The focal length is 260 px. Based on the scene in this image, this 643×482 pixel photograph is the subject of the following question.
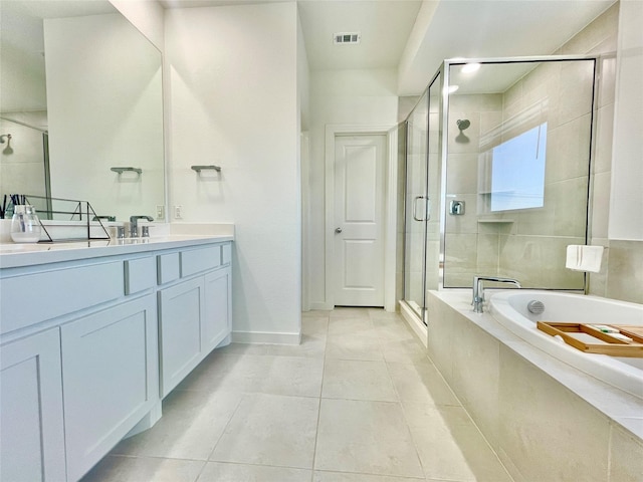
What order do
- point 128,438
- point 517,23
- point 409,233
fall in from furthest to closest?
1. point 409,233
2. point 517,23
3. point 128,438

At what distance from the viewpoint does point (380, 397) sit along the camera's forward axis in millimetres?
1409

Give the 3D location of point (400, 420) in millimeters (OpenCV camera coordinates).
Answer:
(381, 866, 1236)

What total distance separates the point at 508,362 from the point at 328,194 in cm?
222

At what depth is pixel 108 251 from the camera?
0.89 meters

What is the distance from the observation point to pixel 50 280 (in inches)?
28.0

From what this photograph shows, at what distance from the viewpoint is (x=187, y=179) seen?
2045 millimetres

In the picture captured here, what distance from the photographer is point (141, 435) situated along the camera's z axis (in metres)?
1.14

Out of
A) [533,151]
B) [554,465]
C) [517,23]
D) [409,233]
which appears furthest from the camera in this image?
[409,233]

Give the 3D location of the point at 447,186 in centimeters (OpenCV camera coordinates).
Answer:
(100, -43, 203)

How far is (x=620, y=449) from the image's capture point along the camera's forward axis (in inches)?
23.5

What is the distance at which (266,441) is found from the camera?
1.11m

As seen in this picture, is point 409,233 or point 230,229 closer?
point 230,229

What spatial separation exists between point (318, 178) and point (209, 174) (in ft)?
4.01

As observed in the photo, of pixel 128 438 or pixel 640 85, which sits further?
pixel 640 85

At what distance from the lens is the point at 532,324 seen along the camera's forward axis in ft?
3.69

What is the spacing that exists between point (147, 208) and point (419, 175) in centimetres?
239

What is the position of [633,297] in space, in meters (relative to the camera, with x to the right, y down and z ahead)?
(1.75, 0.32, 1.43)

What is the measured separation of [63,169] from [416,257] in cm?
271

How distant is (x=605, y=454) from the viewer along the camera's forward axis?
0.63 meters

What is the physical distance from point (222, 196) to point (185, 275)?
2.77 feet

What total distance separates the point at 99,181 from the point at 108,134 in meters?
0.31

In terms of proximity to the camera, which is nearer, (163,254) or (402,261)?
(163,254)
